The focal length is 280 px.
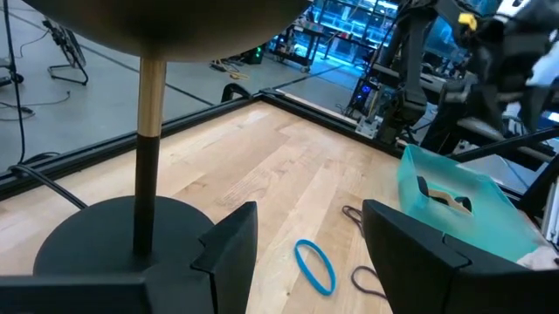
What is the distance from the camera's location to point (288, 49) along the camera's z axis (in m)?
5.43

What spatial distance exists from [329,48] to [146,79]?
523.8cm

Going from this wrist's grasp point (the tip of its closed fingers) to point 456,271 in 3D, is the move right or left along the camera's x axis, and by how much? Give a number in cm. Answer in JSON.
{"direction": "right", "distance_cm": 2.5}

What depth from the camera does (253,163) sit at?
493 millimetres

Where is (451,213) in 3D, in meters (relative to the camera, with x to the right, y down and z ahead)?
(0.252, 0.079, 0.418)

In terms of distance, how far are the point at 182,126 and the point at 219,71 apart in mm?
3930

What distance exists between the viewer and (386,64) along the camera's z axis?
3.837 ft

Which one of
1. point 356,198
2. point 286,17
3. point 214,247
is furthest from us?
point 356,198

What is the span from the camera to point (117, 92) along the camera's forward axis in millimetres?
2615

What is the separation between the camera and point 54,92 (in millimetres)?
2274

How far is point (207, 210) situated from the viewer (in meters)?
0.36

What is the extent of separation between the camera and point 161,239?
0.27 m

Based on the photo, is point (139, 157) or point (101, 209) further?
point (101, 209)

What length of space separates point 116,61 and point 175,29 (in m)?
3.88

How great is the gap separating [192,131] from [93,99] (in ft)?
7.71

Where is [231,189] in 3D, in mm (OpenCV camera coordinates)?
(-72, 43, 410)

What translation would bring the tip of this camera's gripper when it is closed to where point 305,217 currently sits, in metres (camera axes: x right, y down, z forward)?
(0.023, 0.063, 0.295)

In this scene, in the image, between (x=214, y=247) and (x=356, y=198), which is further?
(x=356, y=198)

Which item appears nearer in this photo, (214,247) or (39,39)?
(214,247)

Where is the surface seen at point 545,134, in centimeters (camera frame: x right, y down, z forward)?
(56.4, -5.4, 59.9)

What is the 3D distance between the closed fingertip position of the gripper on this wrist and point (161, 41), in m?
0.09

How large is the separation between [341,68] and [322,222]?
493.2cm

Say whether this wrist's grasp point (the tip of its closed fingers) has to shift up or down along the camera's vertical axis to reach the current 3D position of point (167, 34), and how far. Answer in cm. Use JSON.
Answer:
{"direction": "up", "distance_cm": 7.1}

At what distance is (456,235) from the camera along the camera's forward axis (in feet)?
1.41

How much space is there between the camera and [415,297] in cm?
7.2

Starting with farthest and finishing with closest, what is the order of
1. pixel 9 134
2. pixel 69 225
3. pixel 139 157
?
pixel 9 134
pixel 69 225
pixel 139 157

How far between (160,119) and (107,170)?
0.23 metres
